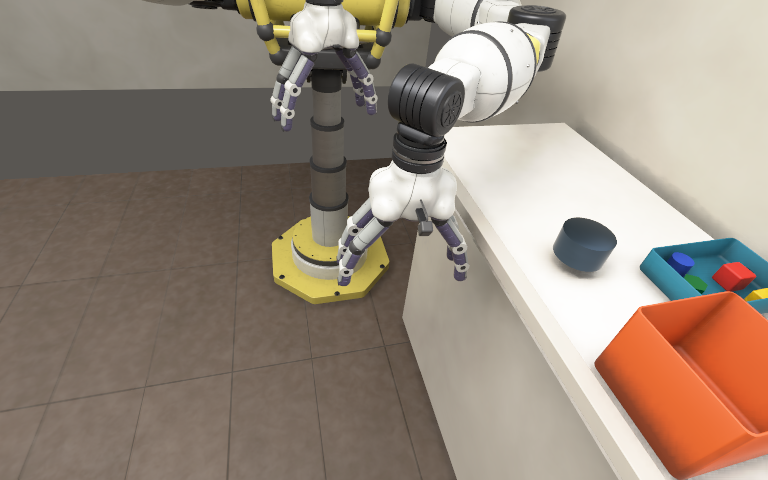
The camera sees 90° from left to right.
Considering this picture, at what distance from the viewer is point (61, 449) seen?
1.233 metres

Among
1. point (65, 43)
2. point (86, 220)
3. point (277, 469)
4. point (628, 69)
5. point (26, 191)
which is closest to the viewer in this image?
point (628, 69)

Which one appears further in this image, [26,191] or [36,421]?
[26,191]

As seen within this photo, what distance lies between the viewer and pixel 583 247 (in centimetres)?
64.6

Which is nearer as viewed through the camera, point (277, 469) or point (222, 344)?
point (277, 469)

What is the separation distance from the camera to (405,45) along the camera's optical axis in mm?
3588

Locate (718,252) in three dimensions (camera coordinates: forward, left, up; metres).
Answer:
(0.763, -0.662, -0.025)

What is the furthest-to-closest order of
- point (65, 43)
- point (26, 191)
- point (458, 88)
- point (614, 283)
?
point (65, 43), point (26, 191), point (614, 283), point (458, 88)

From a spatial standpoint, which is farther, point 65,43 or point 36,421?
point 65,43

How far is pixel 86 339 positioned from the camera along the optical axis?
5.006 feet

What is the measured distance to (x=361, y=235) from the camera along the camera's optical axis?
67.0cm

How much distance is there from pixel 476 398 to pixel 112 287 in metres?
1.634

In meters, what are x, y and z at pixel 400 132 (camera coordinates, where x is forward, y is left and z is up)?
(0.584, -0.025, 0.163)

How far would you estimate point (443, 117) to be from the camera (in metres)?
0.528

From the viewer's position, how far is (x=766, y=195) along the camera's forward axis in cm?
75.3

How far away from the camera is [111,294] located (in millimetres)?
1696

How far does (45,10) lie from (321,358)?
10.978 ft

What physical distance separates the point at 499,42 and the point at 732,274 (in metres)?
0.577

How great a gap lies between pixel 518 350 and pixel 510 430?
0.680 ft

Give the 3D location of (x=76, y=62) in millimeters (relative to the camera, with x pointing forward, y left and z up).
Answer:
(3072, 2448, 1413)

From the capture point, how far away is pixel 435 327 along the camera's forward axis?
126.8cm

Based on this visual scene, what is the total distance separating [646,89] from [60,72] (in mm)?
3999

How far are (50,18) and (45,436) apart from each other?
3.101 metres
